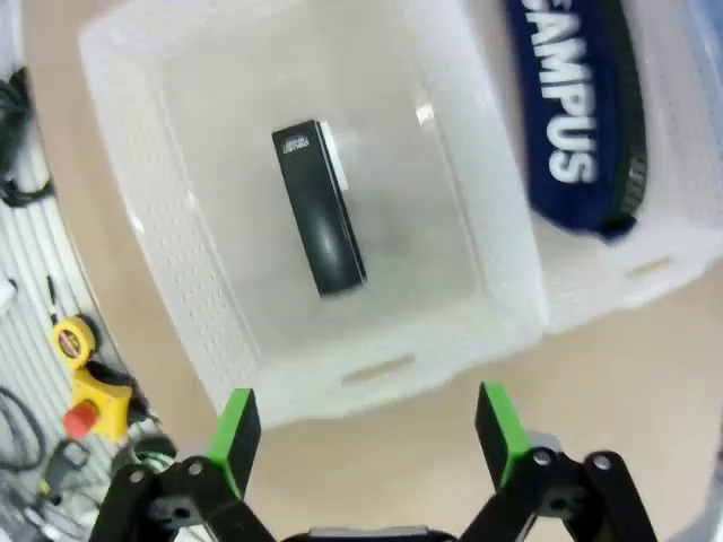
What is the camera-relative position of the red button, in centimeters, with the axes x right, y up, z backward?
(-33.3, -16.0, -39.5)
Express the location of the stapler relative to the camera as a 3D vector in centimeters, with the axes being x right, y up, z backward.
(-2.6, 4.4, -24.8)
